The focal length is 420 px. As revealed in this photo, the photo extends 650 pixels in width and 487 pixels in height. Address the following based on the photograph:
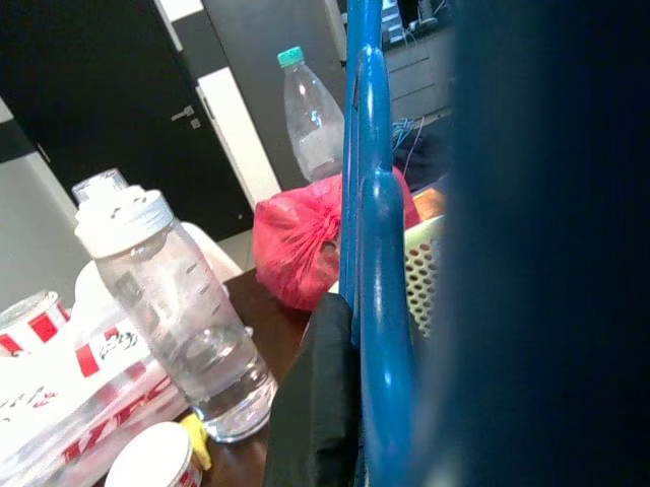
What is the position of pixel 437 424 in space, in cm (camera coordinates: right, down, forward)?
(1.9, 3.1, 7.0)

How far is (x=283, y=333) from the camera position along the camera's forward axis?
1.478ft

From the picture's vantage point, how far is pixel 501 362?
0.226ft

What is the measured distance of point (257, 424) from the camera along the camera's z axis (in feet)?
1.164

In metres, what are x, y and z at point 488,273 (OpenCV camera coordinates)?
(0.027, 0.005, 0.069)

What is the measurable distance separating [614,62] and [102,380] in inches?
16.34

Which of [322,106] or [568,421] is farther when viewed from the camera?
[322,106]

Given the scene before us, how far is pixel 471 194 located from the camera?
69mm

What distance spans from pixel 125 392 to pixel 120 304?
0.117 meters

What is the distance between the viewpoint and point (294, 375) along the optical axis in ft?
0.262

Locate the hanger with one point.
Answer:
(371,253)

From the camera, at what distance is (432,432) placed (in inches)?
2.76

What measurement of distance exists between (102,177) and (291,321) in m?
0.247

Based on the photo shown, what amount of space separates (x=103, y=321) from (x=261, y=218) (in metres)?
0.219

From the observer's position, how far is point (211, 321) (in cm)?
32.8

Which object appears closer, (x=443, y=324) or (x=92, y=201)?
(x=443, y=324)

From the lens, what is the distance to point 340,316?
8.6 centimetres

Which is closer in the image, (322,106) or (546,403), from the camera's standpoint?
(546,403)
